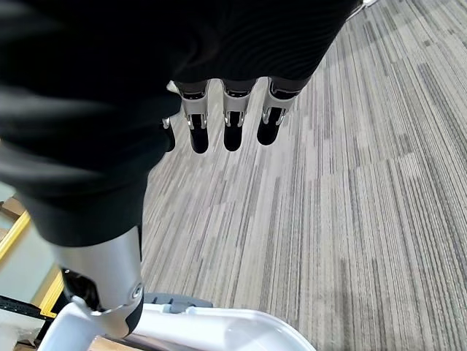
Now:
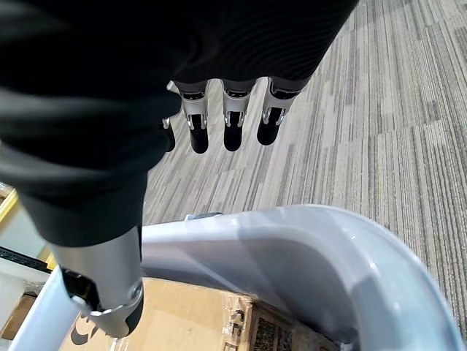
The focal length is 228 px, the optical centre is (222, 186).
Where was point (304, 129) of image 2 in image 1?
[289, 162]
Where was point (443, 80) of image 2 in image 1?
[412, 113]
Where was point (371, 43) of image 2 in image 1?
[343, 79]
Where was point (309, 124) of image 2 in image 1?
[292, 157]
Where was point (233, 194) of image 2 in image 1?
[226, 229]
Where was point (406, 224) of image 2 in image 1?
[392, 257]
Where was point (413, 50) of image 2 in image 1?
[382, 86]
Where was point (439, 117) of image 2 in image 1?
[412, 149]
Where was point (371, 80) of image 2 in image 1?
[346, 115]
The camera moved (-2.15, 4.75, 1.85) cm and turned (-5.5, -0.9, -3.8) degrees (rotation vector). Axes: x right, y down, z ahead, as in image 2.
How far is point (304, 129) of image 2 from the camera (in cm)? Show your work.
Same point in image 1: (289, 162)
Lens distortion: small
With the camera's turn undone = (289, 162) rotated by (5.5, 0.9, 3.8) degrees = (296, 144)
Disparity in y = 144 − 129 = 15 px
Pixels from centre = 144 − 186 = -42 px
Depth = (focal length × move down − pixels from centre × move ahead) / disparity = (228 × 4.75 − (-42) × 1.85) / 15 = (1083 − (-77.7)) / 15 = 1160.7 / 15 = 77.4 cm
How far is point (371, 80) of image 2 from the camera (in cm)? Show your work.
Same point in image 1: (346, 115)
Lens distortion: small
With the camera's turn undone = (346, 115) rotated by (5.5, 0.9, 3.8) degrees = (360, 98)
Disparity in y = 98 − 80 = 18 px
Pixels from centre = 98 − 186 = -88 px
Depth = (focal length × move down − pixels from centre × move ahead) / disparity = (228 × 4.75 − (-88) × 1.85) / 18 = (1083 − (-162.8)) / 18 = 1245.8 / 18 = 69.2 cm
